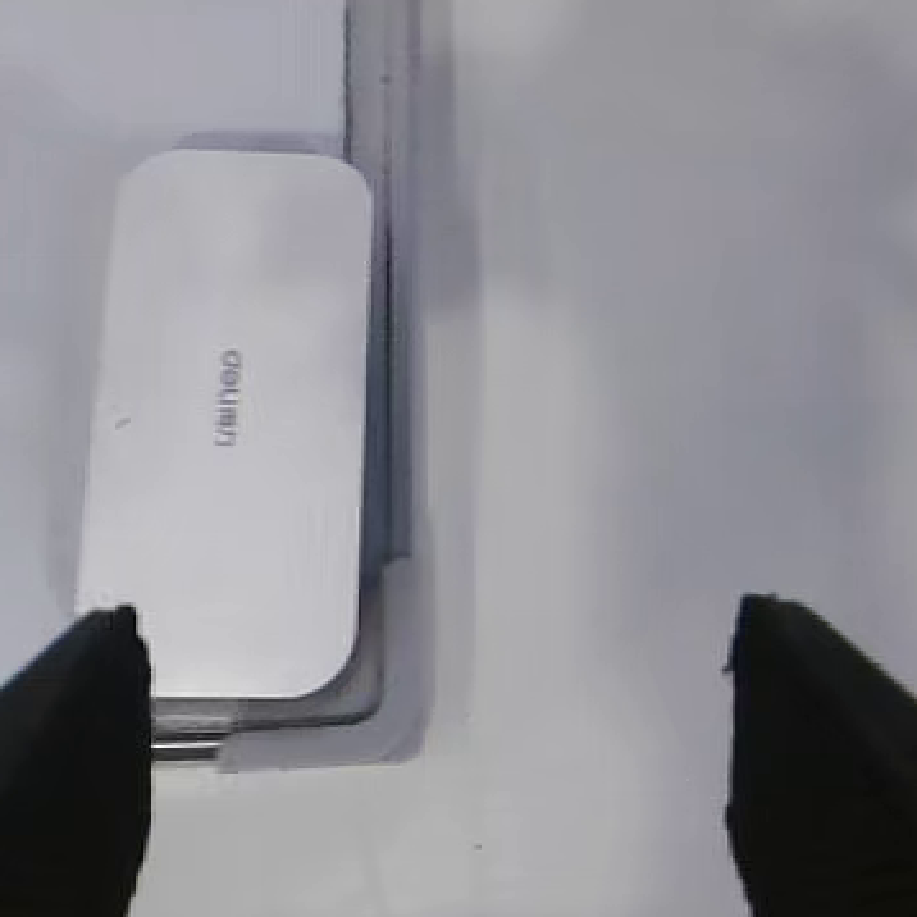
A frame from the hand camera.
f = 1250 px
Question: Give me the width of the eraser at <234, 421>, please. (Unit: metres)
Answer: It's about 0.064 m across.

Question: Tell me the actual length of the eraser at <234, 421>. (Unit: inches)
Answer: Estimated 5.4 in.

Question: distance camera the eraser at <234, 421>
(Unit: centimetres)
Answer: Maybe 29.2 cm.

